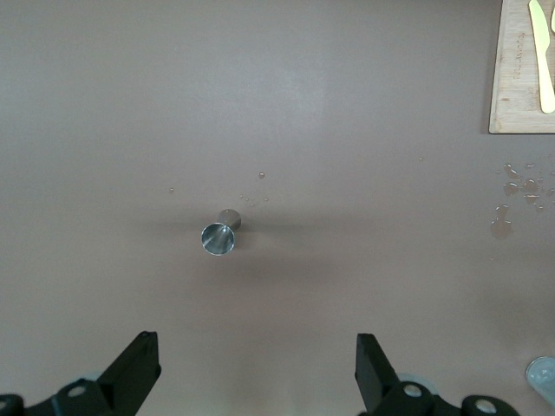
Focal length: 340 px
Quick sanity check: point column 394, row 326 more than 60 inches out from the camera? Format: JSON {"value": false}
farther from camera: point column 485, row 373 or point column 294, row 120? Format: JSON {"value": "point column 485, row 373"}
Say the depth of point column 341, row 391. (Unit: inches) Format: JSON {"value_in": 26.0}
